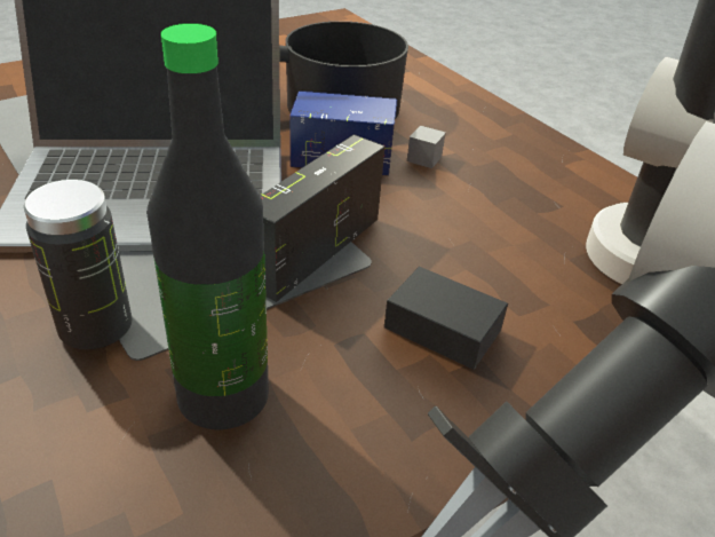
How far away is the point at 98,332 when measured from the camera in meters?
0.572

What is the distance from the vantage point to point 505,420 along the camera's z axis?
1.095 feet

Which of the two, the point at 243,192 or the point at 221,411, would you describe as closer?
the point at 243,192

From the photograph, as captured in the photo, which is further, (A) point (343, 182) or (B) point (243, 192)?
(A) point (343, 182)

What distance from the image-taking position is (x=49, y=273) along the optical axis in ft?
1.735

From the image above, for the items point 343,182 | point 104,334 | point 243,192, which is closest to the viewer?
point 243,192

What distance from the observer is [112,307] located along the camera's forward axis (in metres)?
0.568

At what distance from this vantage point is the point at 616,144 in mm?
2738

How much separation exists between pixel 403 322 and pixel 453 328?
1.95 inches

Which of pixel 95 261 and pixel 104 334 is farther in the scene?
pixel 104 334

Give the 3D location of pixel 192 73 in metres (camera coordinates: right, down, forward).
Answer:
(-0.092, -0.108, 0.375)

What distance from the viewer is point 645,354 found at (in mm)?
325

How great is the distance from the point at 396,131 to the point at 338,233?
30.0 cm

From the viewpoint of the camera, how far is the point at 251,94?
83.9 centimetres

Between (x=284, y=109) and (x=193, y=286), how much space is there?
0.592 m

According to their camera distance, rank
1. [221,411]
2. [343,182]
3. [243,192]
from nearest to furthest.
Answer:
[243,192] < [221,411] < [343,182]

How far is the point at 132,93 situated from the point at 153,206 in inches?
18.03

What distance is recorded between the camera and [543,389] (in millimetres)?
589

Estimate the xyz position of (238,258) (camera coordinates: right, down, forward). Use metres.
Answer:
(-0.077, -0.007, 0.438)

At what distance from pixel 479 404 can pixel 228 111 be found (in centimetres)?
48.8

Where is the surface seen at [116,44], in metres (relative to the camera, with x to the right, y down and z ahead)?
(-0.289, -0.268, 0.803)

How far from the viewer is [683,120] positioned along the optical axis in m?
0.610

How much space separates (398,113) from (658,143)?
429mm
